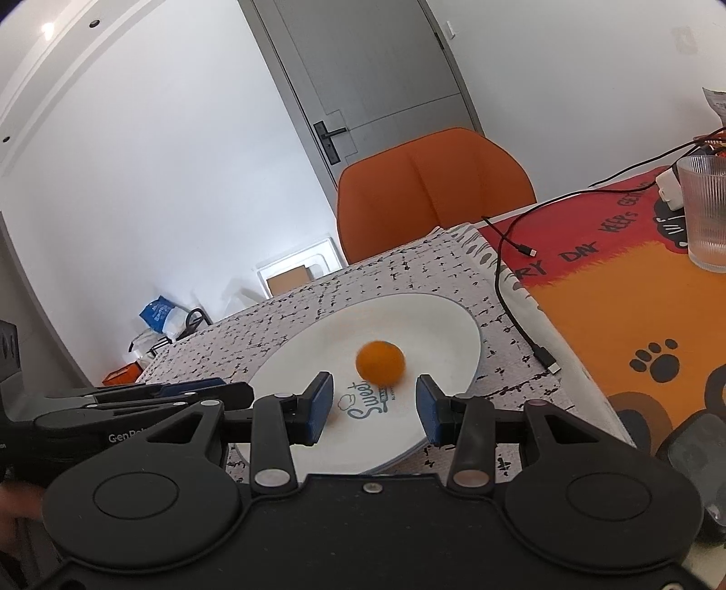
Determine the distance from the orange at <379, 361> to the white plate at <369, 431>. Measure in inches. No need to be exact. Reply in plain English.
Going straight from the orange at <379, 361> to the white plate at <369, 431> covers 2 inches.

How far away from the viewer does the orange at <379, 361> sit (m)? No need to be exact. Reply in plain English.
In this image, the depth of the orange at <379, 361> is roughly 0.25 meters.

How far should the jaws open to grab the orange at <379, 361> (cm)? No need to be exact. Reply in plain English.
To fit around the orange at <379, 361>, the fingers should spread 4 centimeters.

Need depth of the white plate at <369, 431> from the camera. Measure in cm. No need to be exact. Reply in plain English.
From the lens, the white plate at <369, 431> is about 23 centimeters away.

